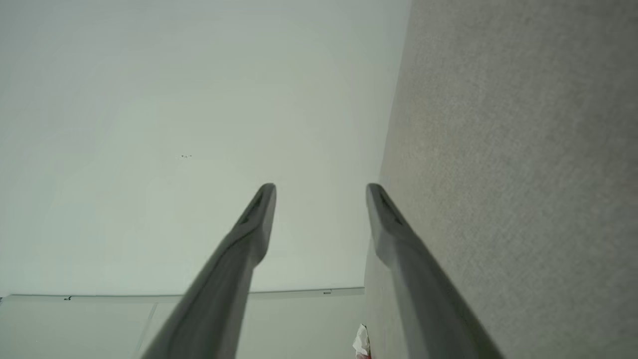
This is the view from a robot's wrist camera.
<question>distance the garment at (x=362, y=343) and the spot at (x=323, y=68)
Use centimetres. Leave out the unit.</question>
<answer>71.0</answer>
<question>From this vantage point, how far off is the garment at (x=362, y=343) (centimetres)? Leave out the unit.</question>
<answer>64.2</answer>
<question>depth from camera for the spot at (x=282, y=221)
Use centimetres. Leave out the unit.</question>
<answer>85.0</answer>
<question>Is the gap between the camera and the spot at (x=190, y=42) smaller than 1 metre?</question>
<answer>Yes</answer>
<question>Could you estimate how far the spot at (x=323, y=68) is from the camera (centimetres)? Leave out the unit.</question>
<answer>55.6</answer>
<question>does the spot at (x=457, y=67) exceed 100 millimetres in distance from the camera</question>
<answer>Yes</answer>
